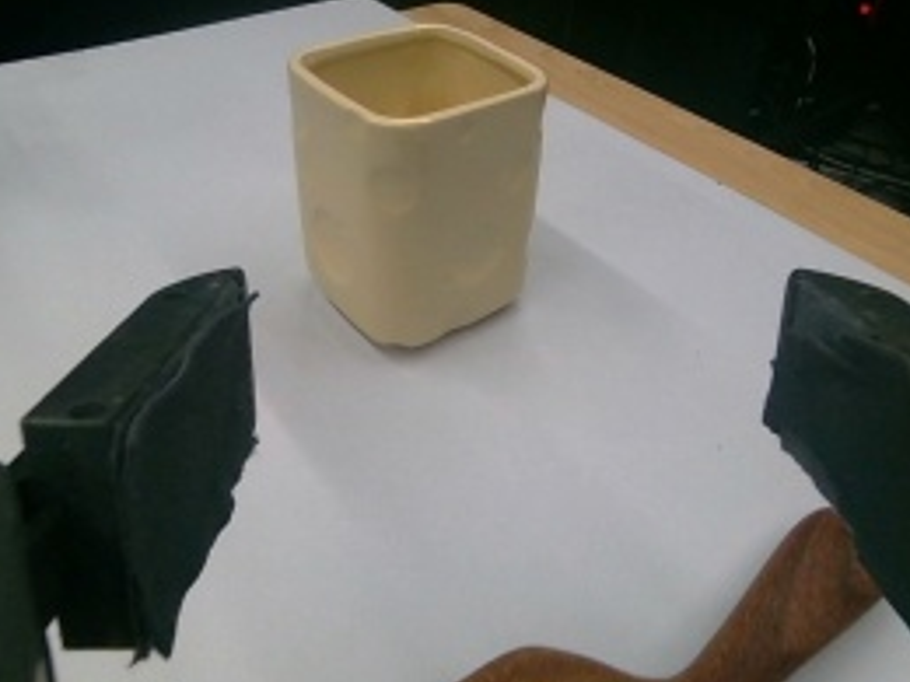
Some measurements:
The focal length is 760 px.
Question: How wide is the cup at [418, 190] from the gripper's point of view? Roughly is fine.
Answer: 10 centimeters

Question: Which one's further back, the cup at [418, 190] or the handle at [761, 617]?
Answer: the cup

